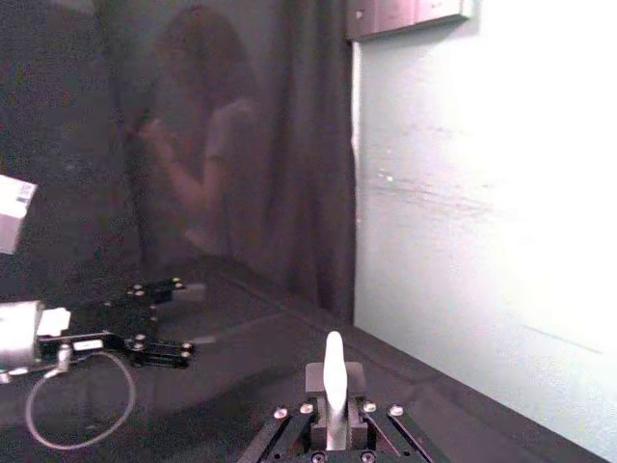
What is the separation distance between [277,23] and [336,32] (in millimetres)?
130

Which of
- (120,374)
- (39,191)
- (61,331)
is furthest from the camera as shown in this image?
(39,191)

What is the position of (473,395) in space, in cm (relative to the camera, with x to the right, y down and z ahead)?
(18.9, 18.7, 43.0)

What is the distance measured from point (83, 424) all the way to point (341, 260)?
2.111 ft

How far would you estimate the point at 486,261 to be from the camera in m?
0.717

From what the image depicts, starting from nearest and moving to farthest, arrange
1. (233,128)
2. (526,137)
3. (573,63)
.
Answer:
(573,63) < (526,137) < (233,128)

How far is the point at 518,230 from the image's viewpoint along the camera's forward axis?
663 mm

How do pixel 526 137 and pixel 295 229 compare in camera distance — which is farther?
pixel 295 229

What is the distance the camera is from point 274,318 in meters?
0.611

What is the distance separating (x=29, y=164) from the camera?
2.166 ft

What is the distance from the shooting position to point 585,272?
1.962ft

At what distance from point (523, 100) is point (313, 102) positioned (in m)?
0.419

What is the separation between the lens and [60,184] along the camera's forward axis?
693mm

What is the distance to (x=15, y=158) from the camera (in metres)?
0.649

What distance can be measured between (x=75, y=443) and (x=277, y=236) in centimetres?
60.9

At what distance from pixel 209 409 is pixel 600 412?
24.84 inches

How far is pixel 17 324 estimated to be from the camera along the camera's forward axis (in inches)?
12.75

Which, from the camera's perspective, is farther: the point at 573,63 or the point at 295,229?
the point at 295,229

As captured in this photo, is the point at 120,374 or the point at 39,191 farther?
the point at 39,191

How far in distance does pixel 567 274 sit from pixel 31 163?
0.933 metres

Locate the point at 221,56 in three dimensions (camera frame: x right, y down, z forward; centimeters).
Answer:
(-17.8, -36.0, 77.4)

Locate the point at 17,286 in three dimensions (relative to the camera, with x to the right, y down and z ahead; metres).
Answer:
(-0.544, 0.103, 0.705)

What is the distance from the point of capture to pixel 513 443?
14.48 inches
